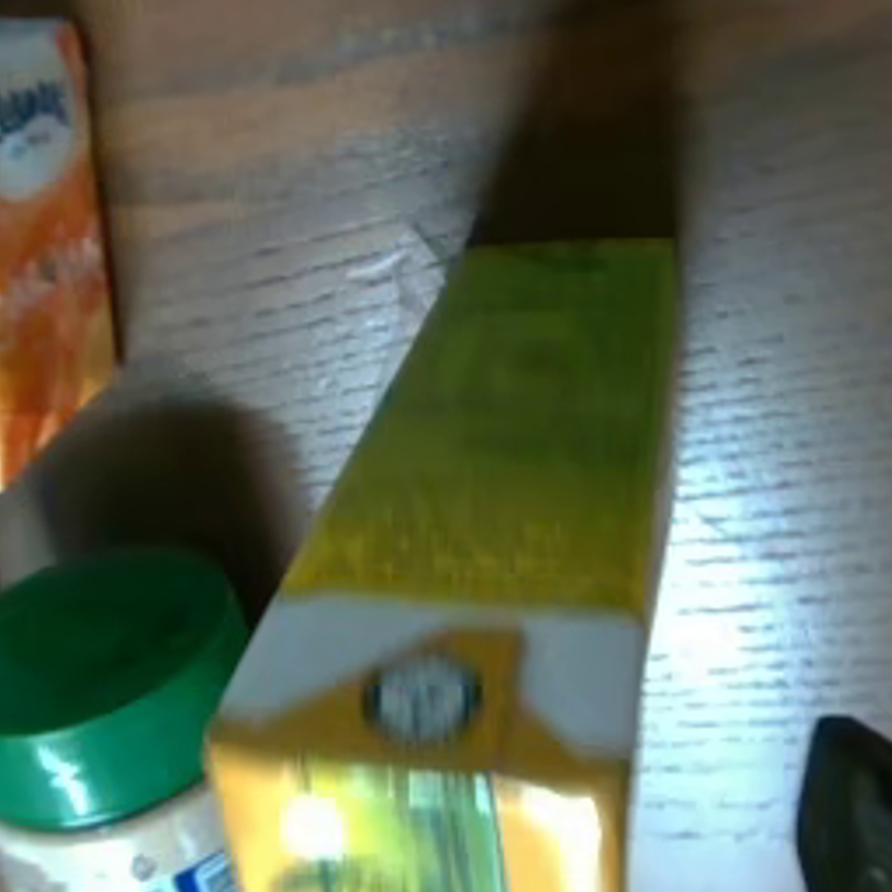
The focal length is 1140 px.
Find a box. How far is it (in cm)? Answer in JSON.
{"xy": [425, 732], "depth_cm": 10.0}
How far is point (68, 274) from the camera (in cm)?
21.4
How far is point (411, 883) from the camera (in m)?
0.101
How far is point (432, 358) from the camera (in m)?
0.163
